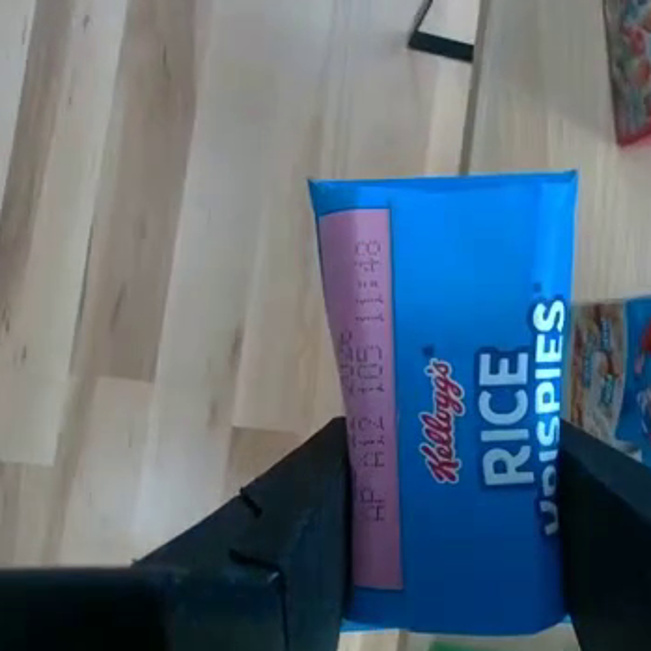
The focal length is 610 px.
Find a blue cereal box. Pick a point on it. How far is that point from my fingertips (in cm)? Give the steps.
Where the fingertips would meet: pixel (455, 439), depth ≈ 10.9 cm
Blue cereal box: pixel (444, 250), depth ≈ 8.8 cm
Ahead = object depth − fingertip depth = 8.8 − 10.9 = -2.1 cm
Right of the fingertips ≈ -0.4 cm
Down from the fingertips ≈ -3.1 cm
Distance = √(ahead² + right² + down²) = √((-2.1)² + (-0.4)² + (-3.1)²) = 3.8 cm
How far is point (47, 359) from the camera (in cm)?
31.9
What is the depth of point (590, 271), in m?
0.228
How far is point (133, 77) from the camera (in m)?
0.331
